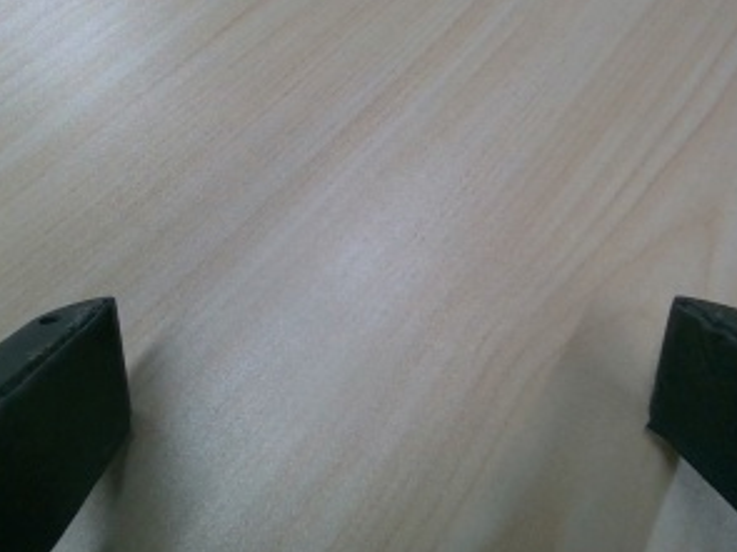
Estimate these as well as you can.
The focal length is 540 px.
Relative to the camera, the point at (248, 445) sits at a depth of 3.7 inches.
The depth of the point at (508, 263) is 4.5 inches.
Seen from the camera, the point at (583, 438) lies at a depth of 3.9 inches.
The distance from the camera to the point at (156, 113) is 5.0 inches.
The point at (121, 188) appears at a camera distance of 4.6 inches.
